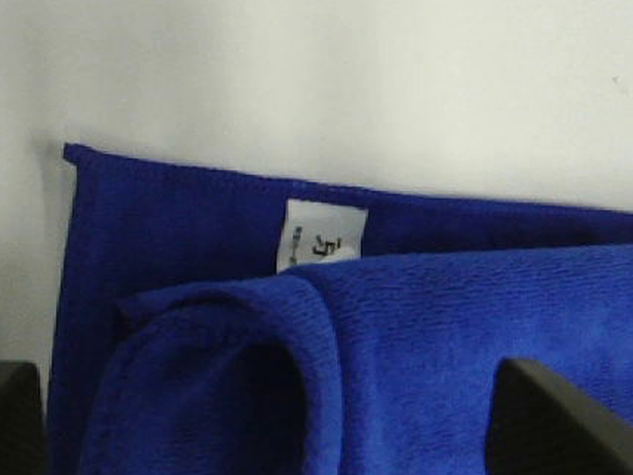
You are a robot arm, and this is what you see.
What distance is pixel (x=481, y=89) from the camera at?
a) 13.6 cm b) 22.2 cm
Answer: b
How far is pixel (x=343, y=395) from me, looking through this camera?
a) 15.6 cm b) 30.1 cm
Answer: a
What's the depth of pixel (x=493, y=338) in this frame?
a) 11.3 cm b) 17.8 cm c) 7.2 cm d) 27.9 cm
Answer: b
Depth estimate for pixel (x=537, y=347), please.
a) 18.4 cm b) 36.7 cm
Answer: a
